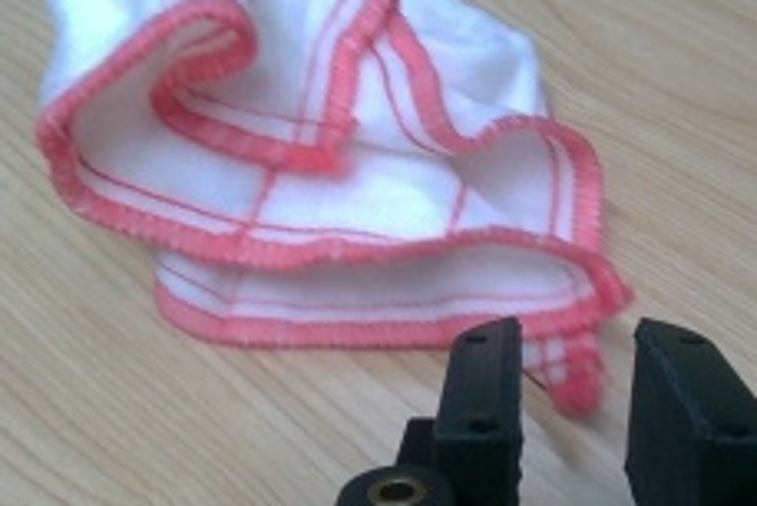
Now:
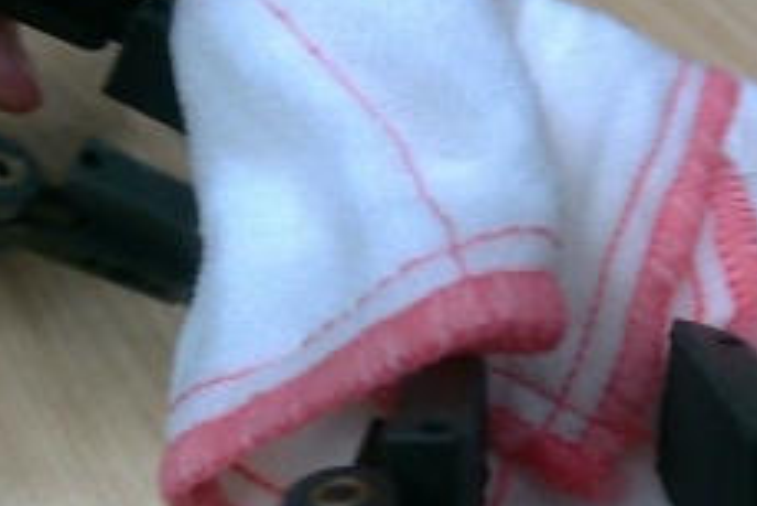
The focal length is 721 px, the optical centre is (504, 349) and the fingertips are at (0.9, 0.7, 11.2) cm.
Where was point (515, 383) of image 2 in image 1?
[270, 118]
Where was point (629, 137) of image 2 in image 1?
out of view
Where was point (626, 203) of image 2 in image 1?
[326, 22]
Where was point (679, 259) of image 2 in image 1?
[365, 44]
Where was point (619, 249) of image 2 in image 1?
[323, 43]
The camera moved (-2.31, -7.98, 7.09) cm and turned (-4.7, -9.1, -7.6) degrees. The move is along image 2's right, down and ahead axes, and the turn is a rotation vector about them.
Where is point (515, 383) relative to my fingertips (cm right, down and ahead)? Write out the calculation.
Same point in image 1: (270, 118)
Lens distortion: small
With the camera's turn undone = (270, 118) rotated by (4.7, 9.1, 7.6) degrees = (422, 39)
Disparity in y = 39 − 383 = -344 px
Pixels from centre = 39 − 349 = -310 px
Depth = (focal length × move down − pixels from centre × move ahead) ÷ disparity = (721 × (-7.98) − (-310) × 7.09) ÷ (-344) = (-5753.58 − (-2197.9)) ÷ (-344) = -3555.68 ÷ (-344) = 10.3 cm
Right of the camera = (x − centre x) × depth ÷ focal length = (515 − 504) × 10.3 ÷ 721 = 0.2 cm
Down from the camera = (y − centre y) × depth ÷ focal length = (383 − 349) × 10.3 ÷ 721 = 0.5 cm
Offset = (right, down, depth) − fingertips = (0.2, 0.5, 10.3) − (0.9, 0.7, 11.2) = (-0.7, -0.2, -0.9) cm
Is that point where the fingertips would close? yes
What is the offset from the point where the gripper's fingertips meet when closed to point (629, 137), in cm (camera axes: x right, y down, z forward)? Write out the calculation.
Same point in image 1: out of view, so can't triangulate
Estimated depth ≈ 12.5 cm
Right of the camera = (x − centre x) × depth ÷ focal length = (629 − 504) × 12.5 ÷ 721 = 2.2 cm
Down from the camera = (y − centre y) × depth ÷ focal length = (137 − 349) × 12.5 ÷ 721 = -3.7 cm
Offset = (right, down, depth) − fingertips = (2.2, -3.7, 12.5) − (0.9, 0.7, 11.2) = (1.3, -4.4, 1.3) cm
Is that point where the fingertips would close? no
